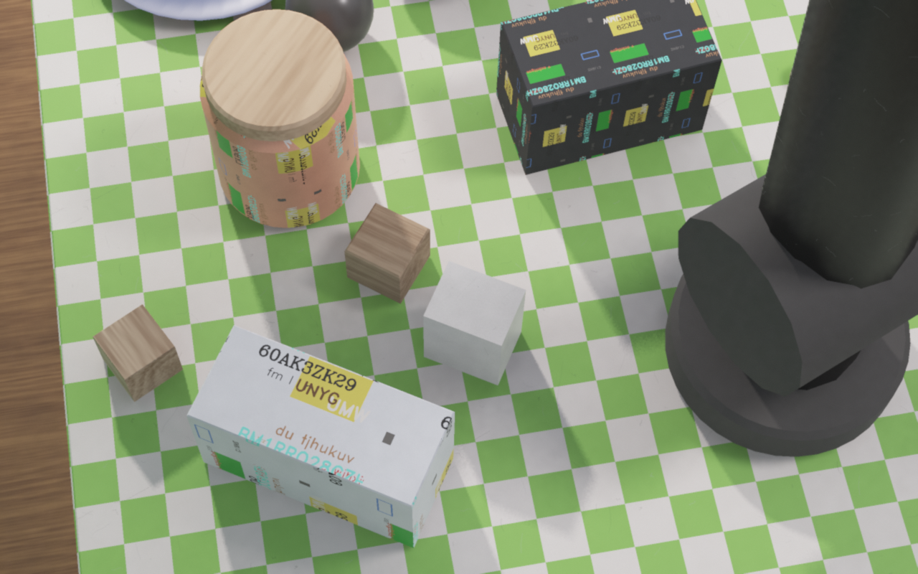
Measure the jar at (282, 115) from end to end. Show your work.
Physical span ≈ 13.6 cm
Edge pixels: (258, 11), (308, 224)
Apparent span = √((308 − 258)² + (224 − 11)²) = 219 px
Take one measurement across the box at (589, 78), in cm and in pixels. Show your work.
Physical span ≈ 14.3 cm
Edge pixels: (499, 102), (716, 46)
Apparent span = √((716 − 499)² + (102 − 46)²) = 224 px
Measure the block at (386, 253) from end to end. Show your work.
Physical span ≈ 4.8 cm
Edge pixels: (370, 287), (405, 217)
Apparent span = √((405 − 370)² + (287 − 217)²) = 78 px
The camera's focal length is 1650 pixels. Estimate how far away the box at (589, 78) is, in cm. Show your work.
Depth = focal length × physical span / apparent span = 1650 × 14.3 / 224 = 105.3 cm
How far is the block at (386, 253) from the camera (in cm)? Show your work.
Depth = focal length × physical span / apparent span = 1650 × 4.8 / 78 = 101.5 cm
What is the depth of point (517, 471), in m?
0.96
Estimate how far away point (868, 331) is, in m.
0.85
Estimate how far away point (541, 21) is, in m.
0.99
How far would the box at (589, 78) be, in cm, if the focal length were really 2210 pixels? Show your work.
Depth = focal length × physical span / apparent span = 2210 × 14.3 / 224 = 141.1 cm
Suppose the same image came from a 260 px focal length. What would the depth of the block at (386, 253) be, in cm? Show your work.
Depth = focal length × physical span / apparent span = 260 × 4.8 / 78 = 16.0 cm
